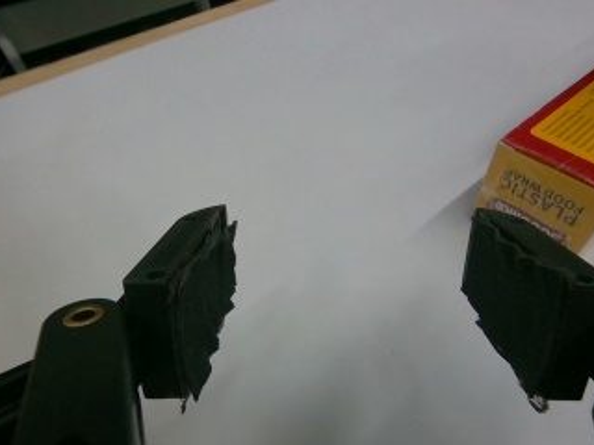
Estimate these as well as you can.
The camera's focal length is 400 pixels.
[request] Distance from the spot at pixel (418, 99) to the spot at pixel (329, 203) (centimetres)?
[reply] Approx. 13.5 centimetres.
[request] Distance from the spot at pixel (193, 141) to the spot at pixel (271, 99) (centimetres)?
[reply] Approx. 7.7 centimetres.
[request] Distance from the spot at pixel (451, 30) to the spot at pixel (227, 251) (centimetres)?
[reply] Approx. 40.3 centimetres.
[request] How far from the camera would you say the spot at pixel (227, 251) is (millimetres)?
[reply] Approx. 98 millimetres.
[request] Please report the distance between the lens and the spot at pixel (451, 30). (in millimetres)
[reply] Approx. 400 millimetres.
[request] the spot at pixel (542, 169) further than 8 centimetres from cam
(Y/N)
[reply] Y.
